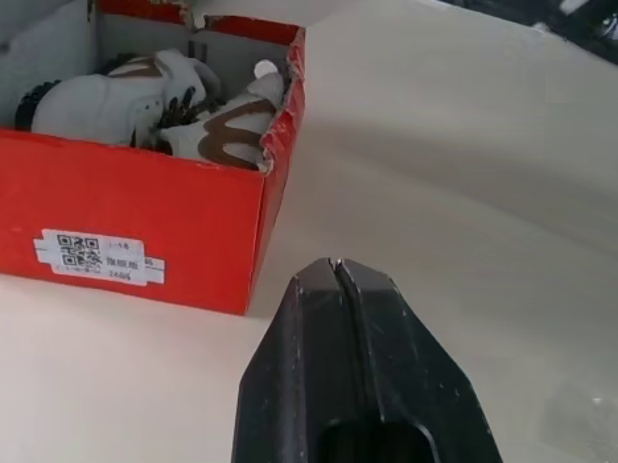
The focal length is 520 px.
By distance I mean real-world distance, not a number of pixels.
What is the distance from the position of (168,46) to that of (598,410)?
32.9 cm

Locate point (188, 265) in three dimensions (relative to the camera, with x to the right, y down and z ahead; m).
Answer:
(-0.055, 0.016, 0.236)

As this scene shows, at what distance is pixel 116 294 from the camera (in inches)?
10.04

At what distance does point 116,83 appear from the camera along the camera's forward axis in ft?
0.884

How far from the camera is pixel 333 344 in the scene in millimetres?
68

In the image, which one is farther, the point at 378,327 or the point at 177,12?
the point at 177,12

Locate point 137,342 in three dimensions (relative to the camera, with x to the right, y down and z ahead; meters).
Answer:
(-0.079, 0.051, 0.235)

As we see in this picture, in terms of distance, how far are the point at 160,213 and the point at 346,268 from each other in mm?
152

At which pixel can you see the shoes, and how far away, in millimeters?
(165,100), 291 millimeters

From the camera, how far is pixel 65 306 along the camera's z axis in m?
0.245

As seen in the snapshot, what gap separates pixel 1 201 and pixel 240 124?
12.0 cm

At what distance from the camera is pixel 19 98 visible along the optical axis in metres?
0.268

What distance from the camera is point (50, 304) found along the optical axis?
245 mm

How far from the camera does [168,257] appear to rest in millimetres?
235

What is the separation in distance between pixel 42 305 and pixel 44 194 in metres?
0.059

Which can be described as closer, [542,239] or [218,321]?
[218,321]

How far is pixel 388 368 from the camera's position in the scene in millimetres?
66
